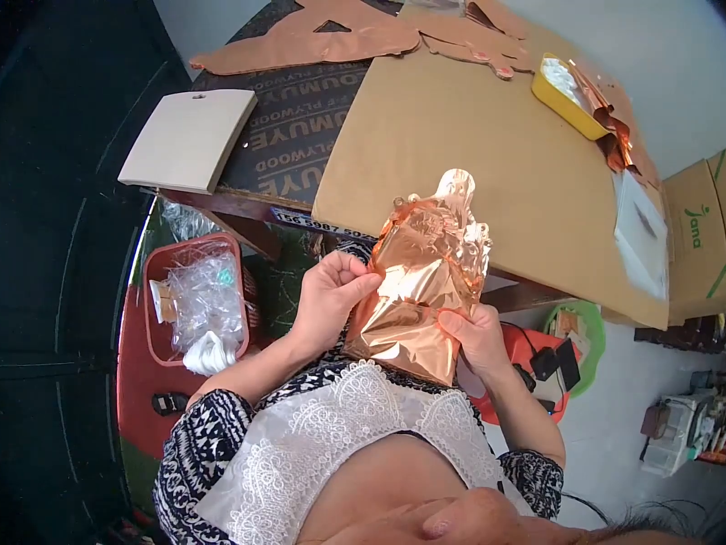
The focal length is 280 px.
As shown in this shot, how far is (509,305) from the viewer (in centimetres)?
69.6

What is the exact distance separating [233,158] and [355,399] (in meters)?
0.33

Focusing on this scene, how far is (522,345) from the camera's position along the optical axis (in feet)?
2.17

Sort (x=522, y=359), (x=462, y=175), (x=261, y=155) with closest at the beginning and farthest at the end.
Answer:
(x=462, y=175) → (x=261, y=155) → (x=522, y=359)

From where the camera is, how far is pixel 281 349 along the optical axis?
299mm

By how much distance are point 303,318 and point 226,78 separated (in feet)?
1.37

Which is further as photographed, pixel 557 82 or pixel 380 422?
pixel 557 82

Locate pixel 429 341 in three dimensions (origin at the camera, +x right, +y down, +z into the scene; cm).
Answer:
(7.9, 8.1, 31.7)

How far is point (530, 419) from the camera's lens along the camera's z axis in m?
0.29

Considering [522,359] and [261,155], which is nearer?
[261,155]

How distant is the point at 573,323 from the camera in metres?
1.07

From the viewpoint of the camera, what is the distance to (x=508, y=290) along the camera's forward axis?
2.171 ft

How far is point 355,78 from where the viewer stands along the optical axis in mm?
358

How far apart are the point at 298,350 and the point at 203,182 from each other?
0.769 ft

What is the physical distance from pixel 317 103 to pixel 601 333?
1528 millimetres

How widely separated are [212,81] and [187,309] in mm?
629

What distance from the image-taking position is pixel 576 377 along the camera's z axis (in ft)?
2.13

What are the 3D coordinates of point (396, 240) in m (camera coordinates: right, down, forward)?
(0.037, -0.036, 0.307)

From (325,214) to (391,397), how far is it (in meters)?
0.21

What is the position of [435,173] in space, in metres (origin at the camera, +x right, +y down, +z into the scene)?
(0.093, -0.128, 0.337)

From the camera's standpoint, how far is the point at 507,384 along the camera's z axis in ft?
0.97

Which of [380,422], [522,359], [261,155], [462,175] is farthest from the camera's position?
[522,359]

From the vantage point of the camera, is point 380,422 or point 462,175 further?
point 462,175
